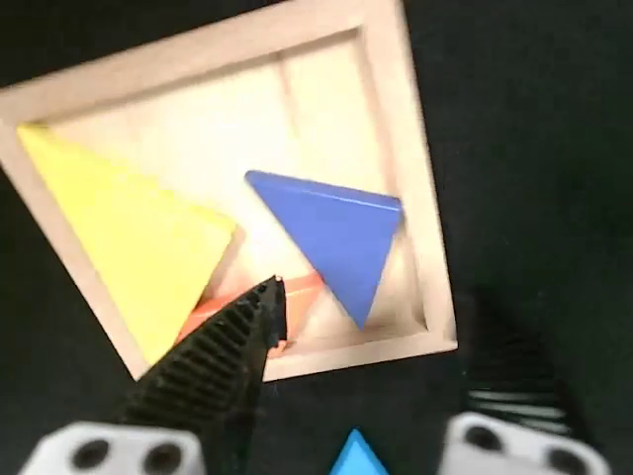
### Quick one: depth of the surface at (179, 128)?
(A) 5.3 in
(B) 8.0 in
(A)

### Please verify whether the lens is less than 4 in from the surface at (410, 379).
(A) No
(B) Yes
(A)

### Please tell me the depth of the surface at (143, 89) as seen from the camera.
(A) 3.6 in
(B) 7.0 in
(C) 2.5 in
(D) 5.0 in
(D)

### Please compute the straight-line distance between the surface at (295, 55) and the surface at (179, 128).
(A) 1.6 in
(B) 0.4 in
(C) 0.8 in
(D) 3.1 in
(A)

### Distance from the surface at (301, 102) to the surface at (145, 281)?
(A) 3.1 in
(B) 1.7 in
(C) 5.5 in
(A)

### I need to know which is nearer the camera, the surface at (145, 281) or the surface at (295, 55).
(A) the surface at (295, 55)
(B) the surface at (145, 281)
(A)

